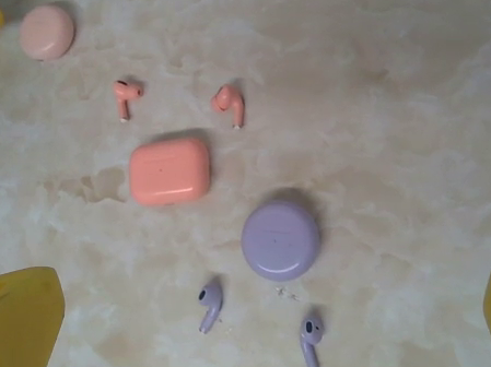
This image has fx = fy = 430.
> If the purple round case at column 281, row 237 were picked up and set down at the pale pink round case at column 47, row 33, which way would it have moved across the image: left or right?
left
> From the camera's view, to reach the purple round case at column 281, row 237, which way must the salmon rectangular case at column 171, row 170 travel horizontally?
right
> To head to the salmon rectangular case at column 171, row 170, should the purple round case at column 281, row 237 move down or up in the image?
up
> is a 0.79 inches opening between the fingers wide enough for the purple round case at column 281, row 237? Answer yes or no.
no
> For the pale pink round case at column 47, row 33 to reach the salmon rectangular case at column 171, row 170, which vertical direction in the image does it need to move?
down
